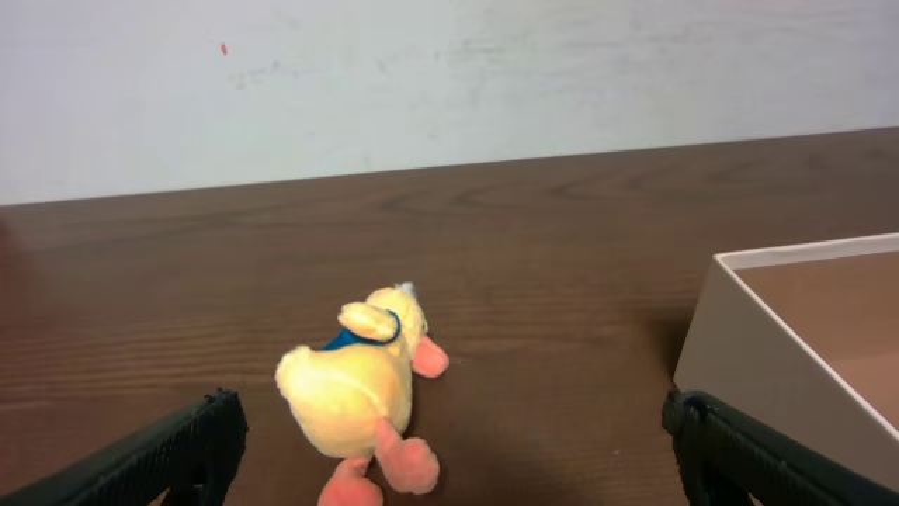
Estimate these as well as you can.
How far past the fingertips, in the pointing direction, is the plush duck at (344, 384) (cm)? Round it. Reply in plain English.
Answer:
Approximately 12 centimetres.
Which way to the plush duck at (344, 384) from the tool tip, left or right? Reply in plain English.
Answer:
Left, that's it.
